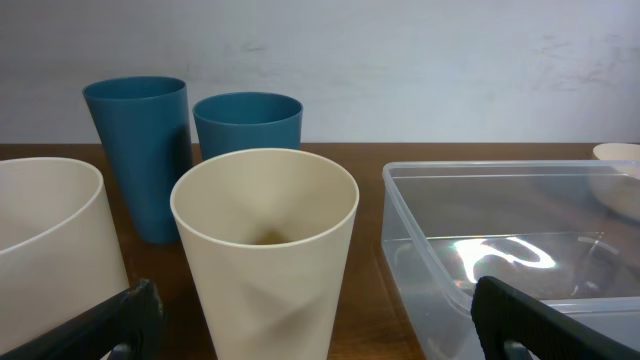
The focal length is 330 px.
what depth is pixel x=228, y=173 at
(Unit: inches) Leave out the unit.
7.5
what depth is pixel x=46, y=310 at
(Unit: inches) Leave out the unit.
6.3
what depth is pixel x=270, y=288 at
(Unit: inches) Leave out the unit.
5.7
